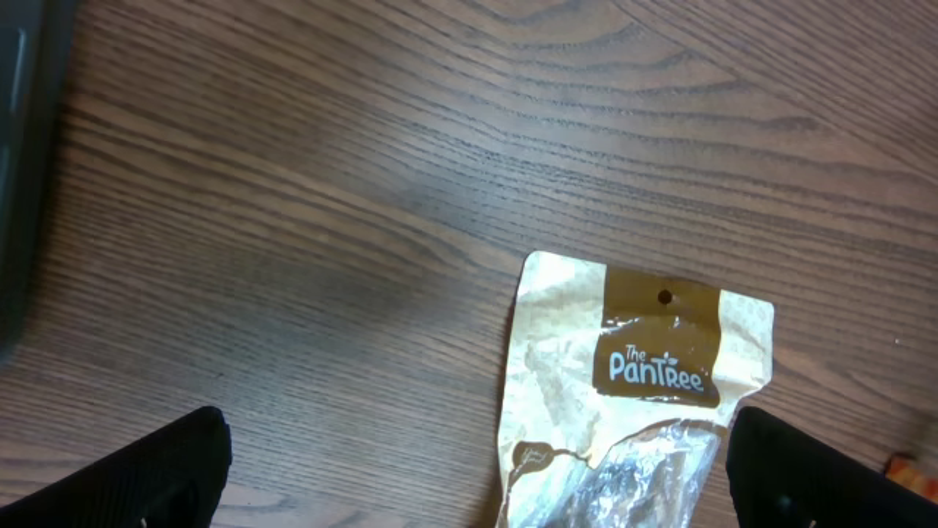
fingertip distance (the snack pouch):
7 in
